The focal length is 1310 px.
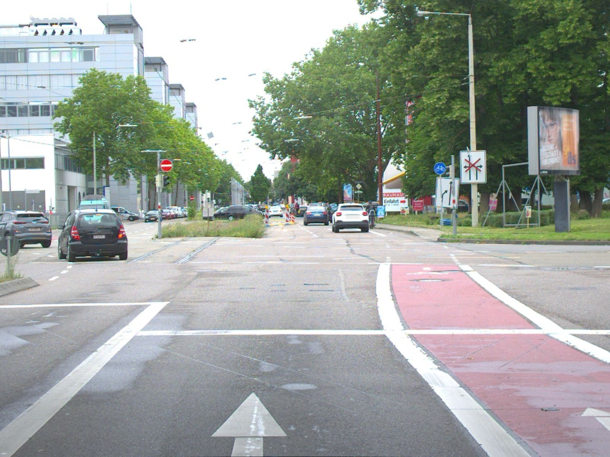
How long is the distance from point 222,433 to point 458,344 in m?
5.93

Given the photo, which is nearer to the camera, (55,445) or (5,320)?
(55,445)

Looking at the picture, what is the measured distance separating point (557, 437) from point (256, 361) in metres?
4.65

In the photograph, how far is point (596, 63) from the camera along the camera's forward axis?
78.1m

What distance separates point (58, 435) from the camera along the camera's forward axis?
8.82 m

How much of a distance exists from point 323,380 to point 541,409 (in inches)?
88.6

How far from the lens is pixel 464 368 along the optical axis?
12450 mm

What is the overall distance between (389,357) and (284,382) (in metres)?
1.99

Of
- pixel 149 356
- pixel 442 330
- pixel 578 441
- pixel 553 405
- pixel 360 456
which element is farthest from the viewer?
pixel 442 330

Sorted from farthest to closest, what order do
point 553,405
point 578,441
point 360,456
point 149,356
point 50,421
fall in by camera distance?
point 149,356, point 553,405, point 50,421, point 578,441, point 360,456

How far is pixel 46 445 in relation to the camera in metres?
8.71

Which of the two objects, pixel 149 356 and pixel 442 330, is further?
pixel 442 330

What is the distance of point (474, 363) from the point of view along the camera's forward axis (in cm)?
1262

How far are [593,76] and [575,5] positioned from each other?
429 centimetres

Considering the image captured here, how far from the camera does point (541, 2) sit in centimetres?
7908

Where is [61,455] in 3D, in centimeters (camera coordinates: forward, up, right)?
(829, -144, -155)

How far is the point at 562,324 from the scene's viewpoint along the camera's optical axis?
16.8 metres

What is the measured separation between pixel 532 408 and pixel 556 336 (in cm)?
531

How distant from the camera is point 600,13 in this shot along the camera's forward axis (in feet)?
257

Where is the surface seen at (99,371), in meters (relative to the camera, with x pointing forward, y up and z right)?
(12.33, -1.34, -1.94)

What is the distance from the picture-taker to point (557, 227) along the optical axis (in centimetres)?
5859

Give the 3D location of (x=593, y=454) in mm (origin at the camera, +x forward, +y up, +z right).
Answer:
(8320, -1423, 1833)

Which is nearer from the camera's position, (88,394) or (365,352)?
(88,394)
